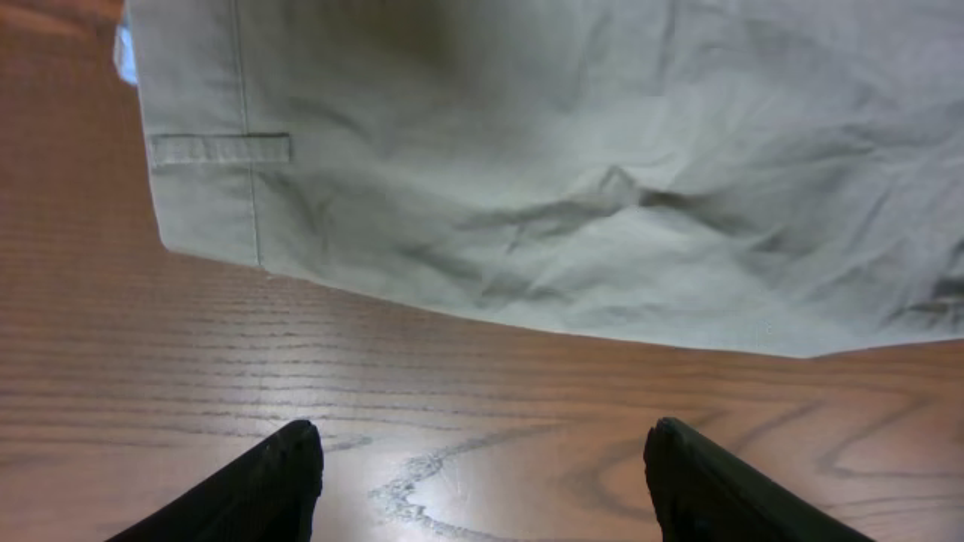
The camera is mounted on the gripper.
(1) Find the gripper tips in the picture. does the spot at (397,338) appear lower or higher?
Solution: higher
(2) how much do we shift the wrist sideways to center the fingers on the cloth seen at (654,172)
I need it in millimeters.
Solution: 95 to the right
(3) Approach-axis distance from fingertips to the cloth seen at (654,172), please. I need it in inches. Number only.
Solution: 7.9
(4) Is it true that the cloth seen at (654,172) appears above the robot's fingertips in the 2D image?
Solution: yes
